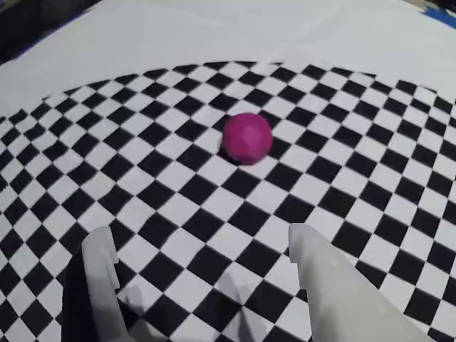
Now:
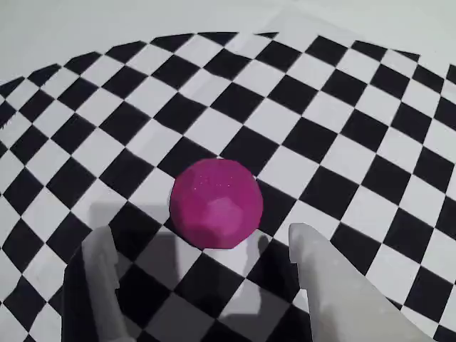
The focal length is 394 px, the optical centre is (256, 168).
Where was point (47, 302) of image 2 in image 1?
[134, 196]
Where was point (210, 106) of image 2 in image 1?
[242, 99]
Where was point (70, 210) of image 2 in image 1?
[154, 148]
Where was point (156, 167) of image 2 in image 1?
[210, 127]
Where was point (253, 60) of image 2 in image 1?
[268, 77]
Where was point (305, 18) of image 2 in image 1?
[301, 55]
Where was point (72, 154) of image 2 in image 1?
[156, 121]
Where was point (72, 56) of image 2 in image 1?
[148, 70]
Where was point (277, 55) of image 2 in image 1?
[282, 75]
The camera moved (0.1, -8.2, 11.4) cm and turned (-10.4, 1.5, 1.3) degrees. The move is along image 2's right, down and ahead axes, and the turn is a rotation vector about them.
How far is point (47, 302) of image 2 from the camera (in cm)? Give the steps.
Same point in image 1: (134, 196)
Lens distortion: too large to triangulate
Estimated depth ~ 13.5 cm
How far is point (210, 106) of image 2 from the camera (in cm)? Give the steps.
Same point in image 1: (242, 99)
Lens distortion: small
Without the rotation = (242, 99) rotated by (10.4, -1.5, -1.3) degrees = (228, 22)
Parallax in y = 22 - 106 = -84 px
Pixels from centre = 22 - 168 = -146 px
Depth = (focal length * move down - pixels from centre * move ahead) / parallax = (394 * (-8.2) - (-146) * 11.4) / (-84) = (-3230.8 - (-1664.4)) / (-84) = -1566.4 / (-84) = 18.6 cm
